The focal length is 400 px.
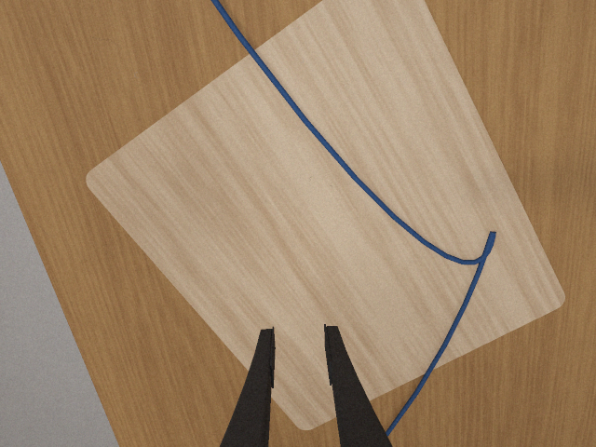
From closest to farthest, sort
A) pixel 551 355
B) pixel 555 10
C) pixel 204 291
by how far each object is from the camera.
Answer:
pixel 555 10 → pixel 204 291 → pixel 551 355

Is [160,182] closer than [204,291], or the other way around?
[160,182]

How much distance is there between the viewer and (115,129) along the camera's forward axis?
0.927 feet

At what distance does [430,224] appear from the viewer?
30.7cm

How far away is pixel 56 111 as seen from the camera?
0.28 meters

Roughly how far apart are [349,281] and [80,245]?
0.22 m

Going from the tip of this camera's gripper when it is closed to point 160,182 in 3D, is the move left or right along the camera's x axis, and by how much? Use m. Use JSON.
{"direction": "left", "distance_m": 0.102}

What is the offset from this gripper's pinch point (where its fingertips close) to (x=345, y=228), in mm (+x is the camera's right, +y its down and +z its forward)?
(36, -38, 158)

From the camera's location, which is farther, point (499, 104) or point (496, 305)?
point (496, 305)

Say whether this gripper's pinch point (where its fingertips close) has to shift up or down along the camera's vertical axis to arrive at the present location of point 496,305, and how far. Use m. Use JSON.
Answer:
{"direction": "down", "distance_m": 0.027}

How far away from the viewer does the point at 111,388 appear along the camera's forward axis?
1.199 ft

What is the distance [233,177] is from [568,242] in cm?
26.7

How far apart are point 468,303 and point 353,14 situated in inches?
9.45

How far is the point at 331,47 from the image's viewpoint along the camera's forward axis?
0.26 m

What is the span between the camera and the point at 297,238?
31.1cm

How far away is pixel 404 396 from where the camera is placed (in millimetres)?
370

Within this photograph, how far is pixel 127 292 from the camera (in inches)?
12.98

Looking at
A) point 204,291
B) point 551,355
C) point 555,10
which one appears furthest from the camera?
point 551,355

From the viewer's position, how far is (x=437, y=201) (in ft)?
0.99

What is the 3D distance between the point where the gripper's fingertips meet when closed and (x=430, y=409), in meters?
0.29

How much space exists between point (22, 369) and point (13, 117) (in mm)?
1260

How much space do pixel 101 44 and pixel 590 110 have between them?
33.7 centimetres

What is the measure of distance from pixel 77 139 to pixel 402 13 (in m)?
0.24

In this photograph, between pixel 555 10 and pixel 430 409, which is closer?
pixel 555 10

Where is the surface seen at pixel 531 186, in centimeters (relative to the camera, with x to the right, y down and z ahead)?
(17.5, -2.8, 29.8)

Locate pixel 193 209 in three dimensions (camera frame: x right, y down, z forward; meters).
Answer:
(-0.080, -0.010, 0.303)

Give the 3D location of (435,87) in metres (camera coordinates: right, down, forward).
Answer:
(0.094, -0.093, 0.272)
